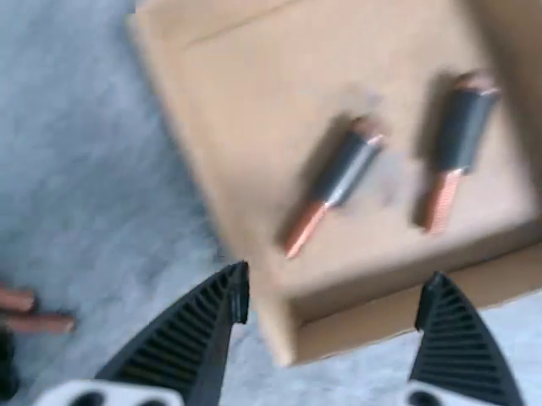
From the lens, the cardboard box @ (356, 326) is about 15.8 centimetres away.
The camera is separated from the spot at pixel (429, 27) by 17.9 centimetres.
From the cardboard box @ (356, 326) to the spot at pixel (85, 169) it is 14.6 centimetres.
